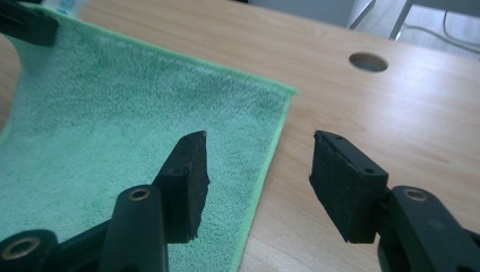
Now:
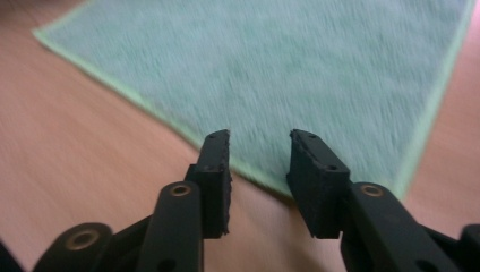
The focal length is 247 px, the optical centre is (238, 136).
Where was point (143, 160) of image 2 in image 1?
out of view
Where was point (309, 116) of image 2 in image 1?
out of view
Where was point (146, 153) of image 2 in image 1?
out of view
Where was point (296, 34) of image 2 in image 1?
hidden
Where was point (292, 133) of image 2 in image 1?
on the gripper
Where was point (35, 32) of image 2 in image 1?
out of view
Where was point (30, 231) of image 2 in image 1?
out of view
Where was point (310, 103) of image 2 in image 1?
out of view
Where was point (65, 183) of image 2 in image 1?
out of view
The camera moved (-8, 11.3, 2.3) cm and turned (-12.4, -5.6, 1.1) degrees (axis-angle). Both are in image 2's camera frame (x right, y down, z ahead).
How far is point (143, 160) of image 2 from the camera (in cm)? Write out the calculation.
Match in image 1: out of view, so can't triangulate
Depth ~ 12.4 cm
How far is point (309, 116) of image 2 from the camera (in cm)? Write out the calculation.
Match in image 1: out of view, so can't triangulate
Depth ~ 12.8 cm
